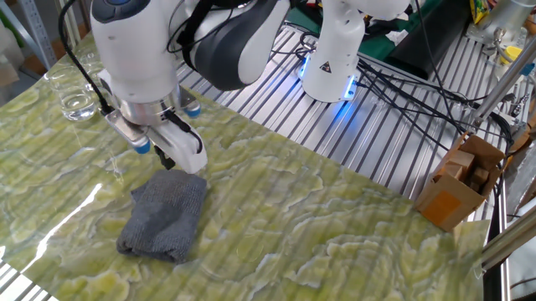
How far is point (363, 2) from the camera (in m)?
0.859
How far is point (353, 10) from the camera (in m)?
0.968
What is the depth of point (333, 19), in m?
0.943
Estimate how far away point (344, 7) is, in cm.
94.1
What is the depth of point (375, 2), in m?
0.838
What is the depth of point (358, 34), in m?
0.964
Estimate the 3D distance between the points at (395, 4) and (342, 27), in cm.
15.1
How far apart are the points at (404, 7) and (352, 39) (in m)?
0.152
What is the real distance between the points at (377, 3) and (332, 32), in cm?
14.7
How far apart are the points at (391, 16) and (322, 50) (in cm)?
21.7
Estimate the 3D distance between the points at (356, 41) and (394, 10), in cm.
14.8
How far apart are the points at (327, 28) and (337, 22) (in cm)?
3.3
